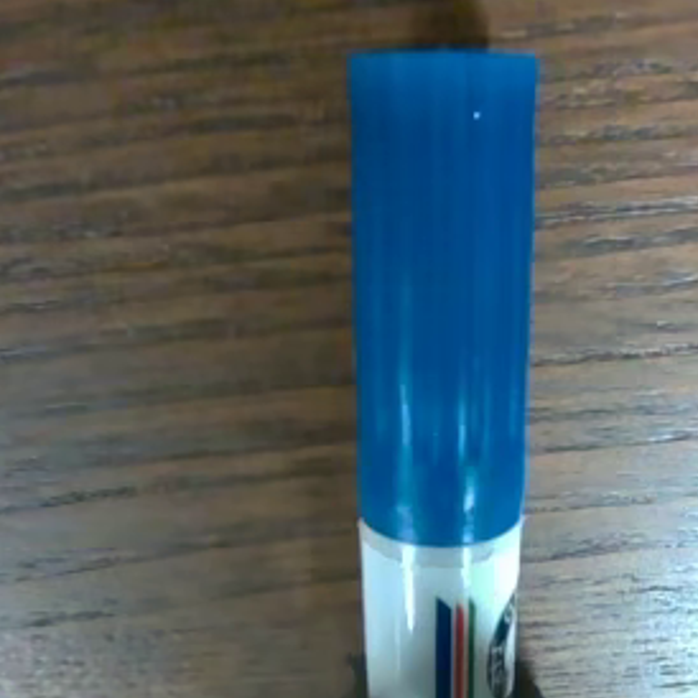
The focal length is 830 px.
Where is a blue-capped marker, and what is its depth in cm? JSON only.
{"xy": [444, 103], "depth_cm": 5.9}
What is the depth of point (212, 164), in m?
0.073
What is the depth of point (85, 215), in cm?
7.5
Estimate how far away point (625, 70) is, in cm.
7.1
